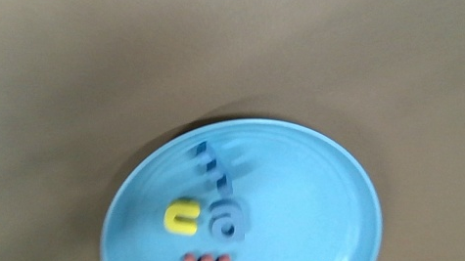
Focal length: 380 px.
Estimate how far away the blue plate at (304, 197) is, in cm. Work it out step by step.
Real span ≈ 19.5 cm
Edge pixels: (102, 237), (380, 237)
Span in pixels = 380 - 102 = 278 px
Depth = focal length × real span / span in pixels = 380 × 19.5 / 278 = 26.7 cm
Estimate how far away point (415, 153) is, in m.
0.279
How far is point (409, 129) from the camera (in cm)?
27.1
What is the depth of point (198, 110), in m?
0.251
